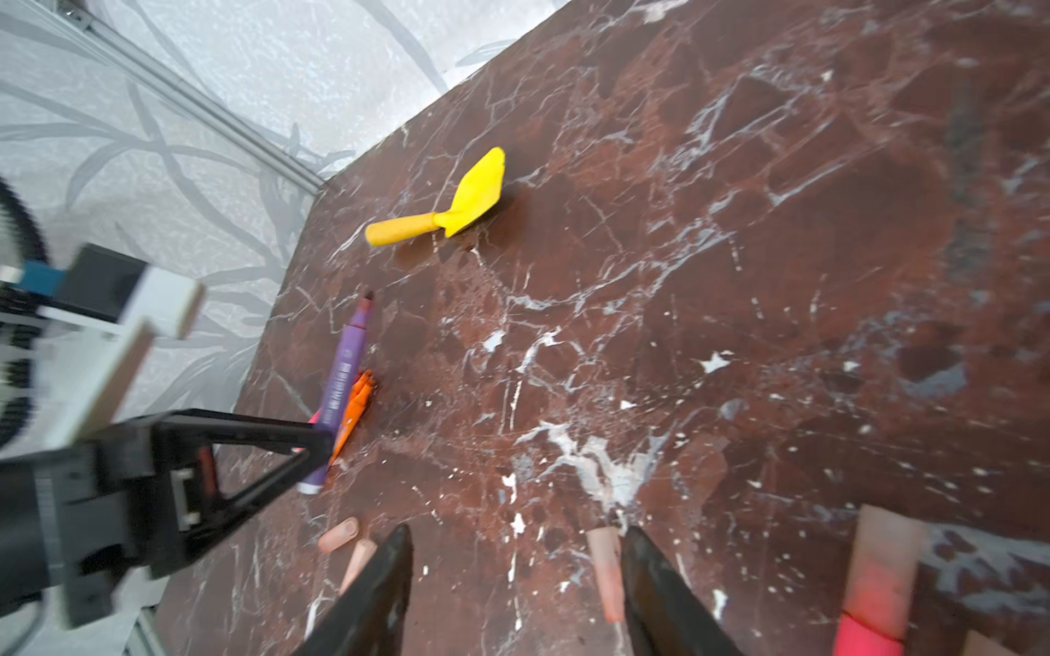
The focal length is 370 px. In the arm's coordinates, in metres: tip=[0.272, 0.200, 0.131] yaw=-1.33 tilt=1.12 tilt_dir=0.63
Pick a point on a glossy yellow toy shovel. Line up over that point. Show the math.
Glossy yellow toy shovel: at (476, 197)
Spot straight below the gripper: (663, 546)
Error right in the picture ≈ -0.113 m
Error up in the picture ≈ 0.282 m
Picture right, in the arm's axes = (cos(yaw), sin(yaw)) = (cos(-1.33), sin(-1.33)) = (0.238, -0.971)
Picture up, in the arm's axes = (-sin(yaw), cos(yaw)) = (0.971, 0.238)
Move = error right × picture right + error up × picture up = -0.113 × (0.238, -0.971) + 0.282 × (0.971, 0.238) = (0.247, 0.177) m
Target = tip + move = (0.272, 0.200) + (0.247, 0.177) = (0.519, 0.377) m
Length of the move = √(0.247² + 0.177²) = 0.304 m
Lined up to begin with (within 0.02 m)? 0.304 ≥ 0.02, so no
